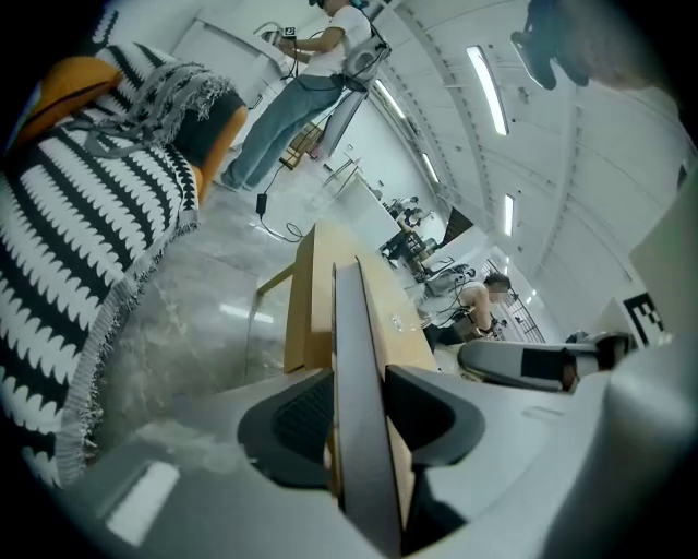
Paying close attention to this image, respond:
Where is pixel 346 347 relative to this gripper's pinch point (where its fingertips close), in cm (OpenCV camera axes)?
(-1.6, -0.7, 0.5)

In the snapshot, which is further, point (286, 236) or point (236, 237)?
point (286, 236)

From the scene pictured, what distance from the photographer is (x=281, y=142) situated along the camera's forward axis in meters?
0.756

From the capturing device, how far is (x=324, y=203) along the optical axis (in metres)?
2.058

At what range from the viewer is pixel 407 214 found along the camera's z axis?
305.5 cm

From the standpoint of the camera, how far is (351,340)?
0.118 meters

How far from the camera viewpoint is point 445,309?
1192 millimetres

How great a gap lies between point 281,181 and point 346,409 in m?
1.898

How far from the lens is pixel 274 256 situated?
82.3 cm

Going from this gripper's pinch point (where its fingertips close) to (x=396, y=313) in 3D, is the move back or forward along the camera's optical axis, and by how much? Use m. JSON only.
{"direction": "forward", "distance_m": 0.337}

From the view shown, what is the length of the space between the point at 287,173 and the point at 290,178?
0.128 metres

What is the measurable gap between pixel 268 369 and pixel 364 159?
5121 mm

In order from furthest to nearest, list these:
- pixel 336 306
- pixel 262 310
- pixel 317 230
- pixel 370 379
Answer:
pixel 262 310
pixel 317 230
pixel 336 306
pixel 370 379

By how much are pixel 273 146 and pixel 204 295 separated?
0.908 m

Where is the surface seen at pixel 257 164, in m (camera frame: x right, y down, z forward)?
(-0.618, -0.745, 0.803)

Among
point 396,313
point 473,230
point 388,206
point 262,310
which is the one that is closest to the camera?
point 396,313

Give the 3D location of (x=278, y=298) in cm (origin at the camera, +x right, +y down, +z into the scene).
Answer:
(-35.2, 6.7, 69.6)

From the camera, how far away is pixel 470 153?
7.316 feet

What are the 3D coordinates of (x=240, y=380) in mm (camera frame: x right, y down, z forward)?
(-354, 294, 396)

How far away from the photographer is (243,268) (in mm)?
630

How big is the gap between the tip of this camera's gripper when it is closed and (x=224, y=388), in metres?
0.517

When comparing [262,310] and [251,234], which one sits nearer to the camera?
[262,310]

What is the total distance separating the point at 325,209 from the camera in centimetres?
197.8

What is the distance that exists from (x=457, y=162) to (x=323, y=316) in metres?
4.680

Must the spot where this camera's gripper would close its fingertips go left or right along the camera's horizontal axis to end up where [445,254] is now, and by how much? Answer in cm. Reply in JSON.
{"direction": "right", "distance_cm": 257.3}

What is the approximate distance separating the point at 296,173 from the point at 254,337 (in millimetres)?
2294

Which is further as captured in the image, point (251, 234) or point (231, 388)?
point (251, 234)
